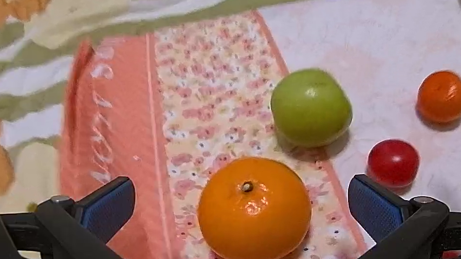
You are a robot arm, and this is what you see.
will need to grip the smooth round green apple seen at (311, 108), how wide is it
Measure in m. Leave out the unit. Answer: 0.050
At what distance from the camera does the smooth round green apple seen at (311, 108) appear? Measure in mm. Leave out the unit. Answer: 219
